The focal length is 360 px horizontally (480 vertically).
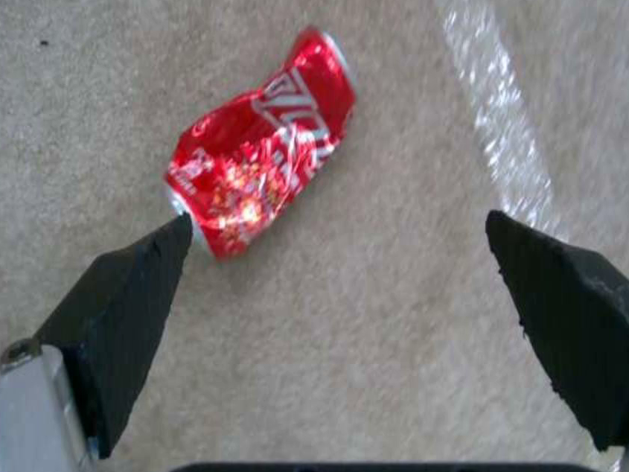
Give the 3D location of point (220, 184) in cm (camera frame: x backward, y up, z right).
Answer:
(-23.6, 2.6, -6.1)

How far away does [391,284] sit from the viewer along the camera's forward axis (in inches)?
10.96

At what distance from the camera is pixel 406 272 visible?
0.279 meters

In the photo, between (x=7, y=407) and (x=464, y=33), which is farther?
(x=464, y=33)

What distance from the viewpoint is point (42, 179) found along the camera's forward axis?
0.258 meters

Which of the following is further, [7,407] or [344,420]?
[344,420]

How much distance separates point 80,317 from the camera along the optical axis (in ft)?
0.247

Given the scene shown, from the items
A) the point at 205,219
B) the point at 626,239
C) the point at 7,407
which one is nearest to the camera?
the point at 7,407

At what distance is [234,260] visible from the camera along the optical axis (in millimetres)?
266

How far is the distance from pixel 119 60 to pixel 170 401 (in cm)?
19.2

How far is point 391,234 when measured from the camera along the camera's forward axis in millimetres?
281

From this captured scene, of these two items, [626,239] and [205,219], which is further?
[626,239]

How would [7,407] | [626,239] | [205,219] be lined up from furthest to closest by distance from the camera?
[626,239], [205,219], [7,407]

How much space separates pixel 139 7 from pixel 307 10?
12.6cm

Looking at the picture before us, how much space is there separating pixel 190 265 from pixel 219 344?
4.8cm

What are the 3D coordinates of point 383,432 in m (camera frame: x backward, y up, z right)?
(-0.270, -0.109, 0.051)

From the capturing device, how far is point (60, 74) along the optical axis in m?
0.261

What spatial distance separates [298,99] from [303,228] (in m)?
0.073

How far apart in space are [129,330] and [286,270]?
0.621ft

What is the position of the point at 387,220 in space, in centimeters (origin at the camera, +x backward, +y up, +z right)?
(-28.2, 0.9, 5.7)

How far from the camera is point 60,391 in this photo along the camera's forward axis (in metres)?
0.066

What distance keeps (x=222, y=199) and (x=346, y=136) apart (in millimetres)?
102

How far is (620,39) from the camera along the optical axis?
0.296 m
